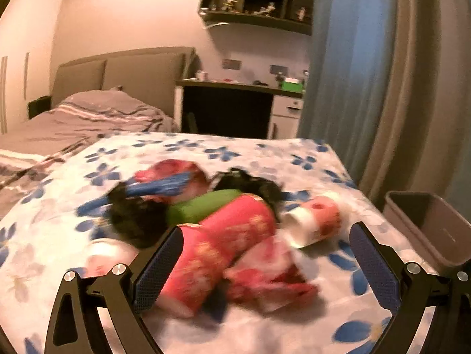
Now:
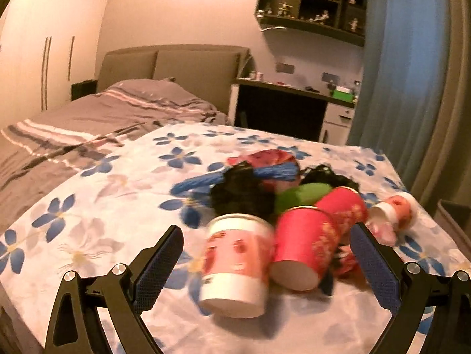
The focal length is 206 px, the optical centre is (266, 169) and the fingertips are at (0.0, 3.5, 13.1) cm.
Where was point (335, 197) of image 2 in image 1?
[233, 208]
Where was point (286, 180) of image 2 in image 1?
[168, 195]
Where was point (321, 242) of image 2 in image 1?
[191, 268]
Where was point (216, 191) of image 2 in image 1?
[111, 210]
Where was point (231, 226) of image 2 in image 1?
[97, 251]
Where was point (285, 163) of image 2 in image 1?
[179, 174]
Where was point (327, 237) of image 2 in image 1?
[202, 261]
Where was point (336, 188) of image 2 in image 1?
[239, 196]
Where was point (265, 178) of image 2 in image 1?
[146, 194]
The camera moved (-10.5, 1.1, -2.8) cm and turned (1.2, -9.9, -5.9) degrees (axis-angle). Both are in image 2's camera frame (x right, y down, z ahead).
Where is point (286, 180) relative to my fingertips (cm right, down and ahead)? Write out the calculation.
In image 1: (168, 195)
Lens distortion: too large to triangulate
Estimated depth ≈ 27.3 cm
Right of the camera = (x − centre x) × depth / focal length = (286 − 266) × 27.3 / 206 = 2.7 cm
Down from the camera = (y − centre y) × depth / focal length = (180 − 169) × 27.3 / 206 = 1.5 cm
From the fingertips = (right, down, depth) − fingertips = (2.7, 1.5, 27.3) − (0.0, 3.5, 13.1) = (2.7, -2.0, 14.2) cm
Between the fingers? no
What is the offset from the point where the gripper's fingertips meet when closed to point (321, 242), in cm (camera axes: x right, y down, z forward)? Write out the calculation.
In image 1: (191, 268)
Lens distortion: too large to triangulate
Estimated depth ≈ 20.1 cm
Right of the camera ≈ 5.7 cm
Down from the camera ≈ 7.7 cm
From the fingertips = (right, down, depth) − fingertips = (5.7, 7.7, 20.1) − (0.0, 3.5, 13.1) = (5.7, 4.2, 7.0) cm
Between the fingers? no
